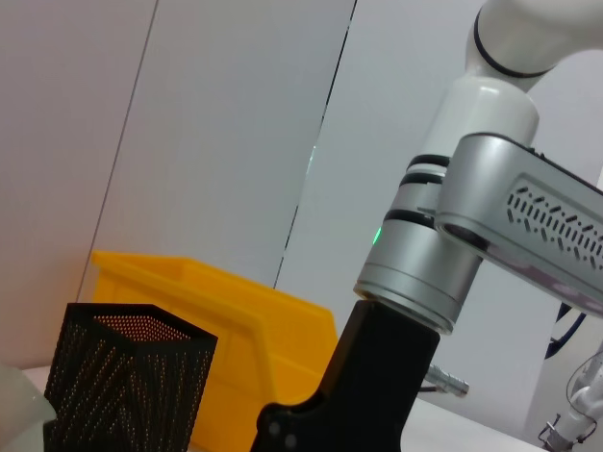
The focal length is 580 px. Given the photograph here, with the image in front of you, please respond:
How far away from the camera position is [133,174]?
59.0cm

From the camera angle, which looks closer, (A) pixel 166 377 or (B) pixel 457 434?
(A) pixel 166 377

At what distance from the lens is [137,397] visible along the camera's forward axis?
1.142 feet

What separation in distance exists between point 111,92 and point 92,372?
0.284 metres

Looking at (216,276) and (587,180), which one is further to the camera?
(587,180)

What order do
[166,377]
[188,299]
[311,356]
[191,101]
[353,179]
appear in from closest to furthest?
[166,377] < [188,299] < [311,356] < [191,101] < [353,179]

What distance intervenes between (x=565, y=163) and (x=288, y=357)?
491mm

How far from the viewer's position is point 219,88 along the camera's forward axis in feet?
2.228

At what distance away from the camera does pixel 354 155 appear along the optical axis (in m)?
0.910

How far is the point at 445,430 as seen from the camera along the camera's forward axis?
700 mm

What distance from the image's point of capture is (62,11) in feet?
1.550

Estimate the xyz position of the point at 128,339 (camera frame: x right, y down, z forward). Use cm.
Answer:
(-10.1, 6.6, 34.1)

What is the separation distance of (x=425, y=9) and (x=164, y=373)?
725mm

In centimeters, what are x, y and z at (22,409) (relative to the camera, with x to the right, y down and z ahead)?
(-16.9, 11.1, 35.5)

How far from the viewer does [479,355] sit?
82.3 cm

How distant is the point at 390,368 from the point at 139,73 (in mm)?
392

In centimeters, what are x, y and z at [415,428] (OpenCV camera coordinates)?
(13.0, 23.1, 67.4)

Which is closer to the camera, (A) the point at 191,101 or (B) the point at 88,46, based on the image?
(B) the point at 88,46

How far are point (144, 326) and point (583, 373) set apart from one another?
1.766 metres

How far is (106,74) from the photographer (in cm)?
52.7

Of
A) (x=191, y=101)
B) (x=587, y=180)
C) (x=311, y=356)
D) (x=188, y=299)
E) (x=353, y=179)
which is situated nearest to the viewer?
(x=188, y=299)

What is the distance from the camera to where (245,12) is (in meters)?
0.686

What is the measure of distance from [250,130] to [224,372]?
0.383m
